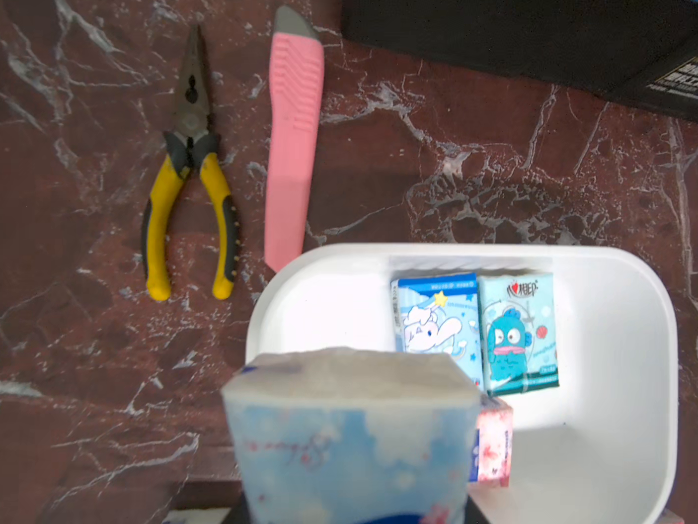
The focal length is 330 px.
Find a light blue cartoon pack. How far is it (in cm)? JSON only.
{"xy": [433, 303], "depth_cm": 21.1}
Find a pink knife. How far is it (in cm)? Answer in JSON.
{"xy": [298, 48], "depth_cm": 21.2}
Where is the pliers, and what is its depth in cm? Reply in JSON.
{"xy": [192, 141], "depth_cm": 21.1}
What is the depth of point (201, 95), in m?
0.209
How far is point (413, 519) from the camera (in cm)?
6.3
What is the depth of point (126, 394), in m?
0.215
